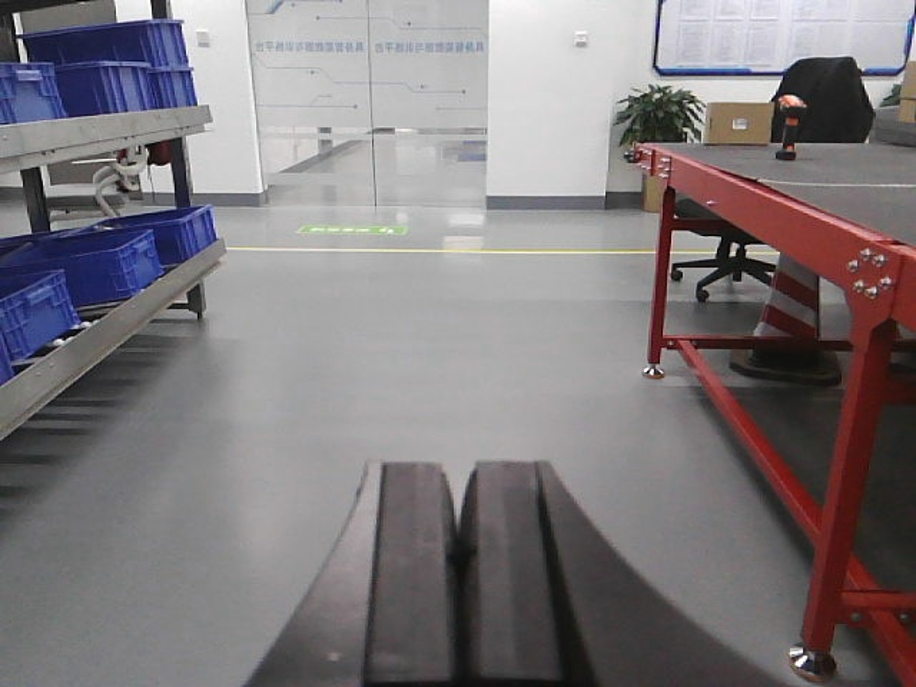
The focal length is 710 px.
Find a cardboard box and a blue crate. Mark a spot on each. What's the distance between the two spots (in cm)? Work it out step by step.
Cardboard box: pixel (733, 122), depth ≈ 263.7 cm
Blue crate: pixel (153, 42), depth ≈ 239.2 cm
Difference in the image plane ≈ 204.8 cm
Depth difference = 263.7 - 239.2 = 24.5 cm
Straight-line distance = √(difference in the image plane² + depth difference²) = √(204.8² + 24.5²) = 206.3 cm
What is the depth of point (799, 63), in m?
3.450
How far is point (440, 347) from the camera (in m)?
2.796
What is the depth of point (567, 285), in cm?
364.2
